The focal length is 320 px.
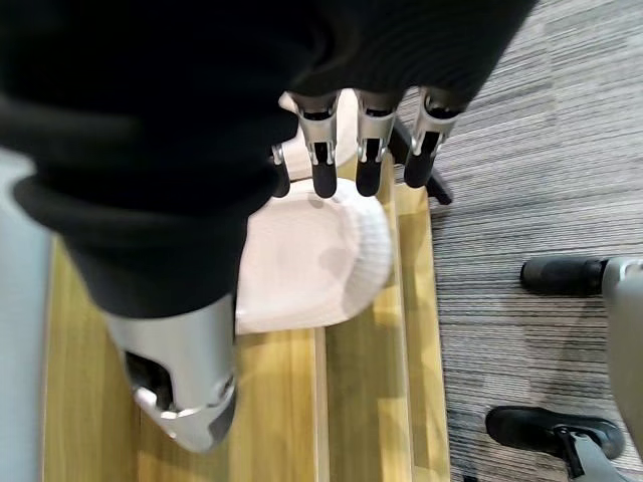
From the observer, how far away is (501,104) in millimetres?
574

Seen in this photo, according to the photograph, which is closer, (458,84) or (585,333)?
(458,84)

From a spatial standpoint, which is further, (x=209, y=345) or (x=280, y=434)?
(x=280, y=434)

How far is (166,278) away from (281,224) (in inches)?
6.44

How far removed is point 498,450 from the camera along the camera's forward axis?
0.53 m

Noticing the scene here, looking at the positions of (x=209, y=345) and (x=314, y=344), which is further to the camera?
(x=314, y=344)

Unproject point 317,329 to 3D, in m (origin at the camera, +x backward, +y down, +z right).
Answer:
(-0.227, 0.053, 0.008)

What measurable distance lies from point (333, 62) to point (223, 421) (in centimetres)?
9.2

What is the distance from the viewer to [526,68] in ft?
1.84

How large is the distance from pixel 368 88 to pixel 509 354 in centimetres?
60.7

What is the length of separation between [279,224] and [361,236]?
0.06 m

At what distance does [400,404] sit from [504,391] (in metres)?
0.31

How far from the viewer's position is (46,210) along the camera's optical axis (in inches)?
1.82

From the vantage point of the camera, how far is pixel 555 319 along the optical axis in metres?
0.51

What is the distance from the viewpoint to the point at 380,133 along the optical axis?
0.424 feet

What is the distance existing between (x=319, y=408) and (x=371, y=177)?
160mm

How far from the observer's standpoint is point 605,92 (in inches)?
19.72

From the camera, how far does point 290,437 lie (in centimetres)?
22.7

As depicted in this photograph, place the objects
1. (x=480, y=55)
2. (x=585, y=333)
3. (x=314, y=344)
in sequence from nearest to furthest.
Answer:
(x=480, y=55) < (x=314, y=344) < (x=585, y=333)

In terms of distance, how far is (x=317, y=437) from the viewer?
217mm

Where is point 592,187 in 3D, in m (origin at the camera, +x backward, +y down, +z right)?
(-0.501, -0.113, 0.459)

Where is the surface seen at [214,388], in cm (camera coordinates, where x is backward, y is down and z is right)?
(-7.7, 3.2, -2.3)

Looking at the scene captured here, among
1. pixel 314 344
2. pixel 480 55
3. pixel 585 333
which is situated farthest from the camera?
pixel 585 333
